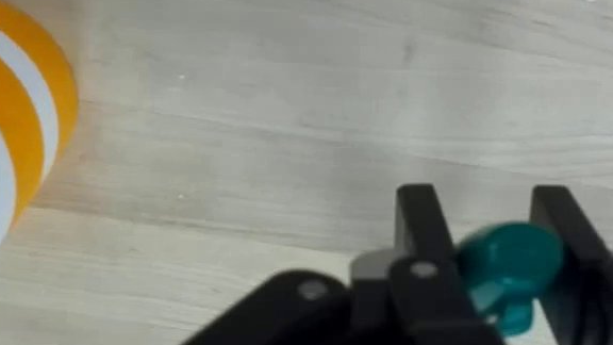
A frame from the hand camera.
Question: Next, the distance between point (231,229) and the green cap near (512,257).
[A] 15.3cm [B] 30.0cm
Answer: A

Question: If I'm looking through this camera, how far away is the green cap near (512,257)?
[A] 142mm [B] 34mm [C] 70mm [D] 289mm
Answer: A

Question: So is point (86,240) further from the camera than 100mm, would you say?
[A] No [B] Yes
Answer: B

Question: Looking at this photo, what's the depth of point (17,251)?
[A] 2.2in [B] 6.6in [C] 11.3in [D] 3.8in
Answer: C

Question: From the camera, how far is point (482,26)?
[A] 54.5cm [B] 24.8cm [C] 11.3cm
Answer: B

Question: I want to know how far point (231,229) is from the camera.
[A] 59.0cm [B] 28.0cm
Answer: B

